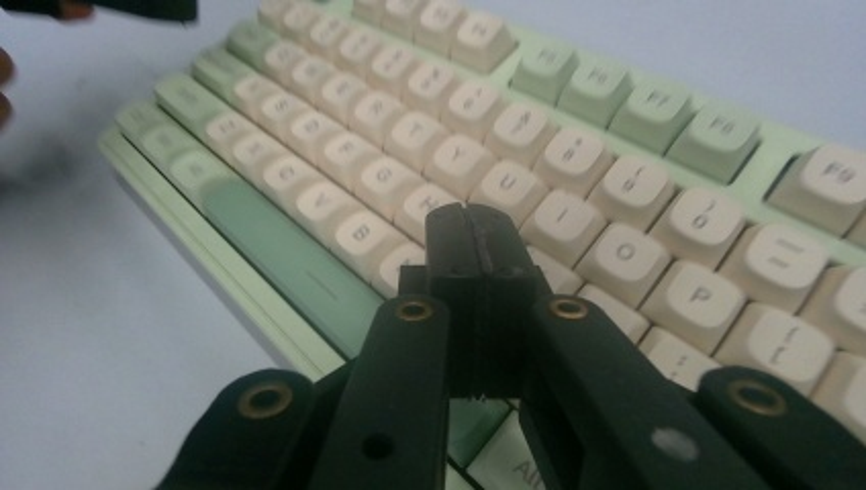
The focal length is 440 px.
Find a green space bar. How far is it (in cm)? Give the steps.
Position in the image: (335, 301)
Edges: (273, 282), (313, 239)
Size in pixels = √((313 − 273)² + (282 − 239)²) = 59 px
Physical size ≈ 1.7 cm
Depth = focal length × physical size ÷ size in pixels = 440 × 1.7 ÷ 59 = 12.7 cm
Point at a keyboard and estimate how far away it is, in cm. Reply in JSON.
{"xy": [368, 111], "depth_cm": 14.9}
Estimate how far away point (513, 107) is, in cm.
13.3
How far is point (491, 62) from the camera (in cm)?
15.1
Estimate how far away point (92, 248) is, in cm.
17.4
